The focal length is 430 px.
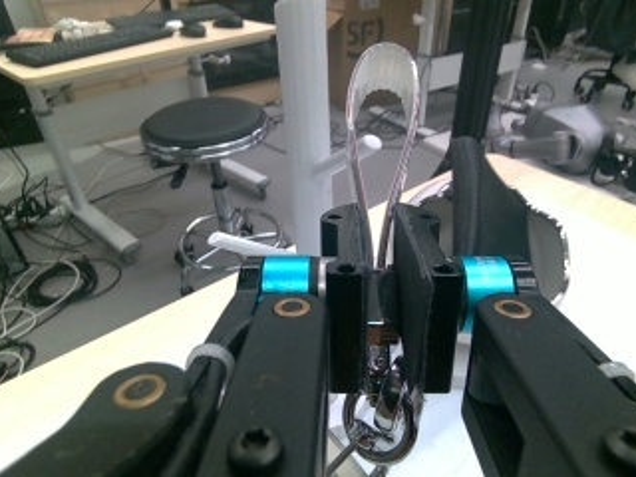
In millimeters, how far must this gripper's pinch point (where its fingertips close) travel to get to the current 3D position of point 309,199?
94

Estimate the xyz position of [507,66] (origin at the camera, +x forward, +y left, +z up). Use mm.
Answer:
(2375, -1072, 971)

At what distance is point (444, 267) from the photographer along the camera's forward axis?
0.083m

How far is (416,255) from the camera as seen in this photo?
0.088 meters

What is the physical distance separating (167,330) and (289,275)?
32.5 cm

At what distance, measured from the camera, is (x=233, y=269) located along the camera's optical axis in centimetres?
133.9

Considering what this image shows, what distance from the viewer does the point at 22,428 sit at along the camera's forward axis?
0.309m

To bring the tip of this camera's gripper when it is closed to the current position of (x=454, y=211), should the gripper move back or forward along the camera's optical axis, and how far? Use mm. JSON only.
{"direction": "forward", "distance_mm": 157}

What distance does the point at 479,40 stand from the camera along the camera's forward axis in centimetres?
120.5

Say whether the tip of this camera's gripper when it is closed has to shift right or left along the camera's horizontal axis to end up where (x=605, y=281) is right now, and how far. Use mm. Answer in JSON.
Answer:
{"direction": "right", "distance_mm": 261}

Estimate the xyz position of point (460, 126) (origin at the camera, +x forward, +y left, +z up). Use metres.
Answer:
(1.342, -0.450, 0.355)

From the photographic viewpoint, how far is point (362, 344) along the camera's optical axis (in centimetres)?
8.6

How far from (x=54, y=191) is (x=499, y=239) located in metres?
1.903

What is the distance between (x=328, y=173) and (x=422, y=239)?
4.12 inches

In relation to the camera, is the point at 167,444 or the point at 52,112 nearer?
the point at 167,444

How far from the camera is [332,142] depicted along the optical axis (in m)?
2.177

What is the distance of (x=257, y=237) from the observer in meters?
1.423

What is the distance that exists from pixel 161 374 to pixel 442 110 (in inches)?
103.51

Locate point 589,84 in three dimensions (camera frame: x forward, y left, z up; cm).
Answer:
(264.2, -172.4, 98.0)

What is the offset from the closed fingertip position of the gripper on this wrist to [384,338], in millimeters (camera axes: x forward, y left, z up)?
(-16, 0, -15)

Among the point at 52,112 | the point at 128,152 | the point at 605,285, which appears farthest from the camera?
the point at 128,152

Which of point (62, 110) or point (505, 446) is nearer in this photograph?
point (505, 446)

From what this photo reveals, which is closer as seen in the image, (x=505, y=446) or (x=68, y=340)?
(x=505, y=446)

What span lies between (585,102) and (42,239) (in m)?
2.909

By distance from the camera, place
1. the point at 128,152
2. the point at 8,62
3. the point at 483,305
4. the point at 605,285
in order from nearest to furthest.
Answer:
the point at 483,305 → the point at 605,285 → the point at 8,62 → the point at 128,152

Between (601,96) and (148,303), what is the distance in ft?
9.338

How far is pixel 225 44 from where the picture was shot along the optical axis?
4.417 feet
